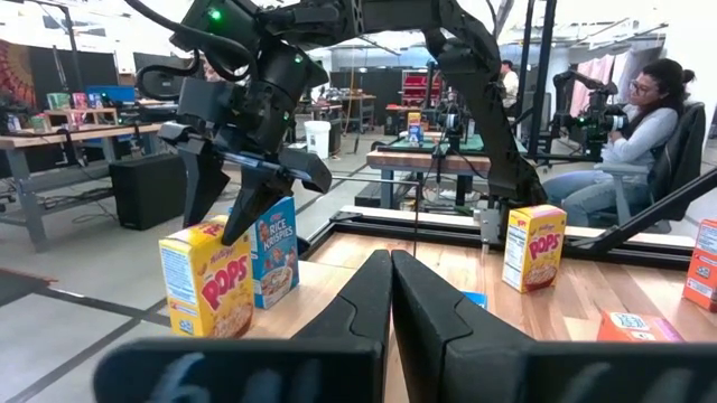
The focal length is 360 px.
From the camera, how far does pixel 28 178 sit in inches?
116.40

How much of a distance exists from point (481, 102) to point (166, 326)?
201.8 centimetres

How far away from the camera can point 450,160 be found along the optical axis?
1820mm

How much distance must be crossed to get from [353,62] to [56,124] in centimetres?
347.2

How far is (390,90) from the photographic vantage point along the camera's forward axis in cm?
501.9

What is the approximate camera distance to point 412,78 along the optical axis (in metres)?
4.711

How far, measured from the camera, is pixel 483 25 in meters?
0.482

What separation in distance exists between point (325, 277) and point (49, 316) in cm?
233.0

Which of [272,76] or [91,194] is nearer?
[272,76]

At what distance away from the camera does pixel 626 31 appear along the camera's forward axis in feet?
13.522

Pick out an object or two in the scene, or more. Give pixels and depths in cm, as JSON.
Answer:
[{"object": "shelf board", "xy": [325, 282], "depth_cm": 49.7}]

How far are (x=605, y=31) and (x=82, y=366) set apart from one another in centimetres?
558.1

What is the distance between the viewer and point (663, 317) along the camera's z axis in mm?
494

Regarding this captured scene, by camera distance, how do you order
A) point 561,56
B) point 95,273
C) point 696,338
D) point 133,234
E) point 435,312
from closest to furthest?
point 435,312 → point 696,338 → point 95,273 → point 133,234 → point 561,56

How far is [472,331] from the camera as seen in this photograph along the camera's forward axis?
61mm

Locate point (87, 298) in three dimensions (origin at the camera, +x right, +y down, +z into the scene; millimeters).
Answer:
(-1675, 573, 2200)

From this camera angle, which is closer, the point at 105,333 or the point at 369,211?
the point at 369,211

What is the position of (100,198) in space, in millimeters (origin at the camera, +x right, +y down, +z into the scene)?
(-2500, -60, 3442)
